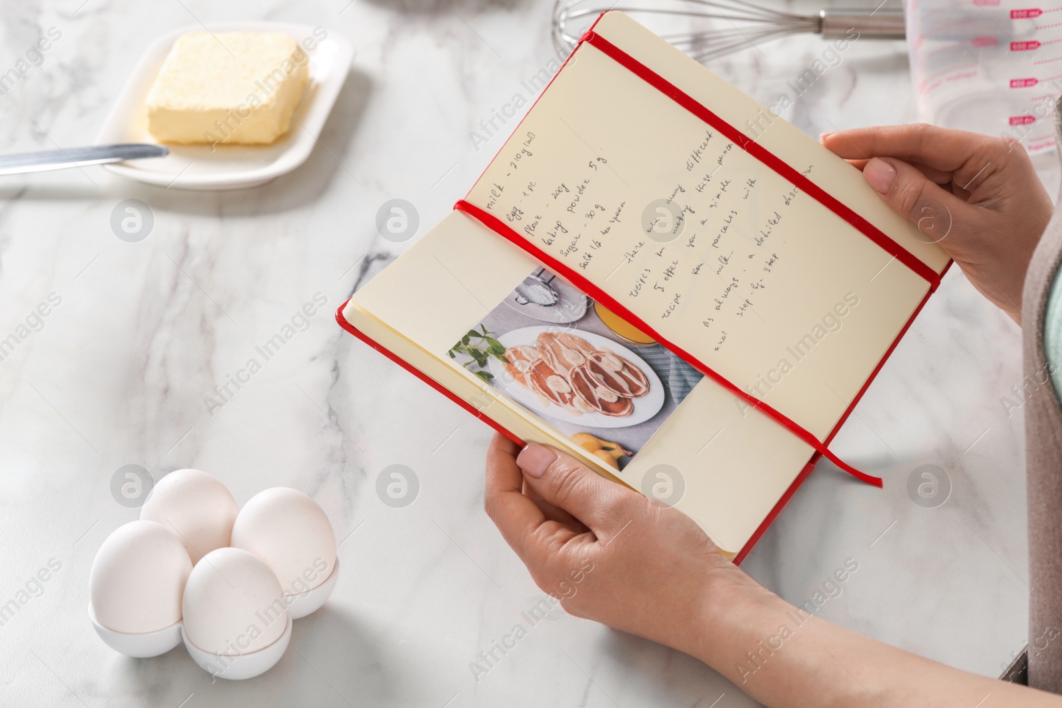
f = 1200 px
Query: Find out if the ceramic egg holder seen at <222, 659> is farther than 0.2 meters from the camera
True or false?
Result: True.
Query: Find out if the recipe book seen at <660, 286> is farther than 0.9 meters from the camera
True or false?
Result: False.
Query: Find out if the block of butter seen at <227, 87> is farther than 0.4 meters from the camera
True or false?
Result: True.
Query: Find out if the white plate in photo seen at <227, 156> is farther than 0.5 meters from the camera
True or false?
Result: True.
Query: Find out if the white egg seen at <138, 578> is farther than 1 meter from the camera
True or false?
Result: False.
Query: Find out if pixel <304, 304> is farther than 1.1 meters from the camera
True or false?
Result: False.
